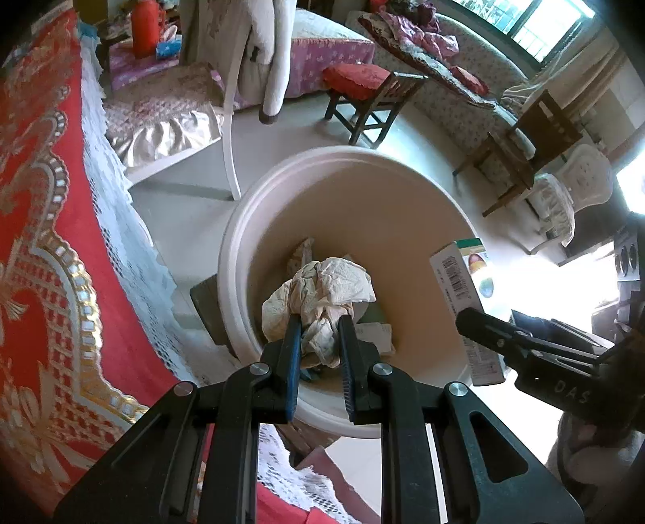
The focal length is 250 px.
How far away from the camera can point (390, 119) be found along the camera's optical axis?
1.18 metres

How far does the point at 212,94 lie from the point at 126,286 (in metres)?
0.67

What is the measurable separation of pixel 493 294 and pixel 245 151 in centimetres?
114.6

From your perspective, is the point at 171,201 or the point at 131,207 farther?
the point at 171,201

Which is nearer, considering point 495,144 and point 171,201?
point 171,201

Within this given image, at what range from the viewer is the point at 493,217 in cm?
138.7

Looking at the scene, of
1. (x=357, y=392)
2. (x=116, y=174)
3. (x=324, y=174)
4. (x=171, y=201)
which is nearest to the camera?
(x=357, y=392)

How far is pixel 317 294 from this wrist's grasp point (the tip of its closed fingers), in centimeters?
2.4

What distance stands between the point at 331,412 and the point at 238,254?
0.14 metres

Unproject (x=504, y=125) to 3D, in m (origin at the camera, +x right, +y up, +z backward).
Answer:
(1.302, 0.972, -1.167)

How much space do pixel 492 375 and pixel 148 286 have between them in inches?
11.45

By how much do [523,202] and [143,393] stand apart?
2591mm

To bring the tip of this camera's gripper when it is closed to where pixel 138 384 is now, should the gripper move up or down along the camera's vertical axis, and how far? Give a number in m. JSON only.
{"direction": "down", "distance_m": 0.028}

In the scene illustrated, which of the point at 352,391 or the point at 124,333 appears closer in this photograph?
the point at 352,391

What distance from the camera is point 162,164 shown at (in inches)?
20.42

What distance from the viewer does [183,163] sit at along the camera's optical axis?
37.47 inches

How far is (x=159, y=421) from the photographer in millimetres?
48

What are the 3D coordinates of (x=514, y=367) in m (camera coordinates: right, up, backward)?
(0.105, -0.055, -0.093)

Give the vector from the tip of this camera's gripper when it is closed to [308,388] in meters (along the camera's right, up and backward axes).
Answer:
(-0.010, -0.106, -0.126)

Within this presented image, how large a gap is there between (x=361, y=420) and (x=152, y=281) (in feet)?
0.83

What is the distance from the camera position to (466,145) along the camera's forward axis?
1.51 metres

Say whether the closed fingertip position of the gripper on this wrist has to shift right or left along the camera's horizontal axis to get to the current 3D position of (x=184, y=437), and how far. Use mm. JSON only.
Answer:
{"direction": "left", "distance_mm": 34}

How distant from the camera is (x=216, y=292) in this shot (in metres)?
0.39

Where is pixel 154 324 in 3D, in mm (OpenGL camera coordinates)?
(-118, -44, -148)

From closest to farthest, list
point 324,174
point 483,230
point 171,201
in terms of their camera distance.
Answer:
point 324,174 → point 171,201 → point 483,230

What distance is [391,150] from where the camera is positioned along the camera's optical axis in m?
1.33

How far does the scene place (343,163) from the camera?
23.6 centimetres
